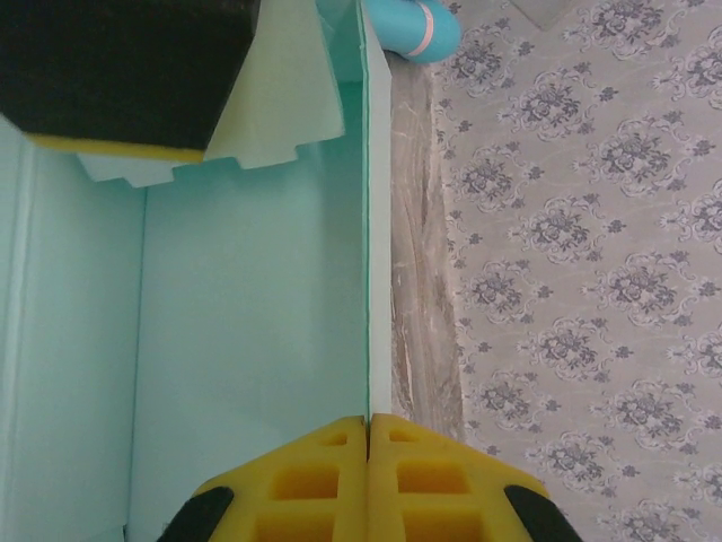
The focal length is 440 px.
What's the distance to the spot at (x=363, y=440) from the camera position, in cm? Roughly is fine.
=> 8 centimetres.
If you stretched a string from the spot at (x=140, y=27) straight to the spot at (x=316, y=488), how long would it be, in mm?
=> 80 millimetres.
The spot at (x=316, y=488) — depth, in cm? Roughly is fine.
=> 7 centimetres.
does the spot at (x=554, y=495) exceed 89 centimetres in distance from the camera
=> No.
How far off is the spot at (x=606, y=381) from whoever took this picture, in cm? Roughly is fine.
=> 41 centimetres.
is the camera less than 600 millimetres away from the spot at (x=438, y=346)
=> Yes.
